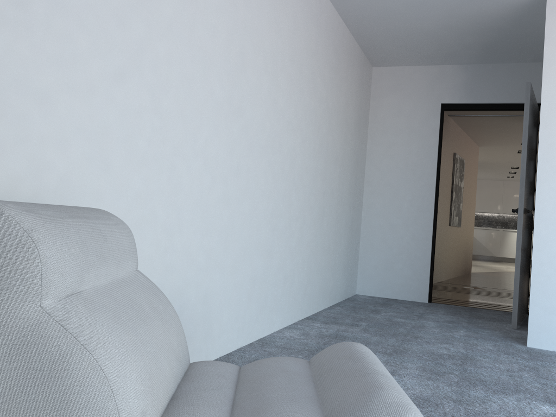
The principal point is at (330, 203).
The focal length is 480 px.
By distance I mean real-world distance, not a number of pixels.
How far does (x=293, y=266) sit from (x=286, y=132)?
0.95 meters

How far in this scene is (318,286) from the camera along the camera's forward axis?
13.0ft

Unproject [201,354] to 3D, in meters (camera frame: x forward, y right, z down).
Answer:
(2.31, -0.63, 0.73)

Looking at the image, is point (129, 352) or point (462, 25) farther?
point (462, 25)

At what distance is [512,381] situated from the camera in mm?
2447

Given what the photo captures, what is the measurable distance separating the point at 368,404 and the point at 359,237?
424 centimetres

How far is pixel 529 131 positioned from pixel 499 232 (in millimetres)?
11079

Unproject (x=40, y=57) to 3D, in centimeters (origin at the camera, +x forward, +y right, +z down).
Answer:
(140, -85, -43)

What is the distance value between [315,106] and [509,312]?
2.84 meters

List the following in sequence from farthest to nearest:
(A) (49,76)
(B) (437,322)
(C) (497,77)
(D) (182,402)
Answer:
(C) (497,77) → (B) (437,322) → (A) (49,76) → (D) (182,402)

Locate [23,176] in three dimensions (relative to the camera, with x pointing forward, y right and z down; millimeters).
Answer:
(1366, -877, -77)

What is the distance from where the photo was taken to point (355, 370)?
1101 millimetres

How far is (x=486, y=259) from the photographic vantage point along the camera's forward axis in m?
14.6

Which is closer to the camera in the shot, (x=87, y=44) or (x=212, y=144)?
(x=87, y=44)

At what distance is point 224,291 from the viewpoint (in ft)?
8.15

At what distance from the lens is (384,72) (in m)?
5.24

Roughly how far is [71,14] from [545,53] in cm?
301

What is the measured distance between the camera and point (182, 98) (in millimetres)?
2046

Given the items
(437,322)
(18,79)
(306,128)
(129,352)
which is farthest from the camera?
(437,322)

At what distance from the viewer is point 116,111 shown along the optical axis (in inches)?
66.5

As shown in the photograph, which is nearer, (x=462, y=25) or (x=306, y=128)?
(x=306, y=128)

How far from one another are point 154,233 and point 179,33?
84 cm

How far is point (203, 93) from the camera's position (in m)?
2.20
